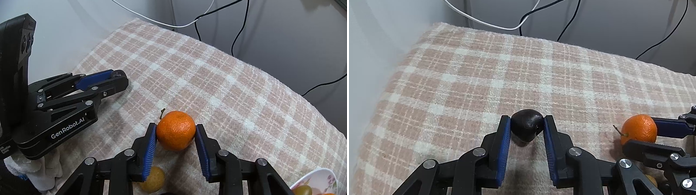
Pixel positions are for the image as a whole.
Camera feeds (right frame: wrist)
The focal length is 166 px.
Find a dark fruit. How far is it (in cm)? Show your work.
Pixel: (527, 126)
Edges: (527, 108), (527, 143)
Size in the image = 143 − 108 = 35 px
Real size ≈ 2.6 cm
Depth = focal length × real size / size in the image = 166 × 2.6 / 35 = 12.3 cm
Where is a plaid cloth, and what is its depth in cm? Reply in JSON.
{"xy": [503, 71], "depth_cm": 17.3}
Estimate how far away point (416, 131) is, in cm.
11.5
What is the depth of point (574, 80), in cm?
17.9
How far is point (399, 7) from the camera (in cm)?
13.3
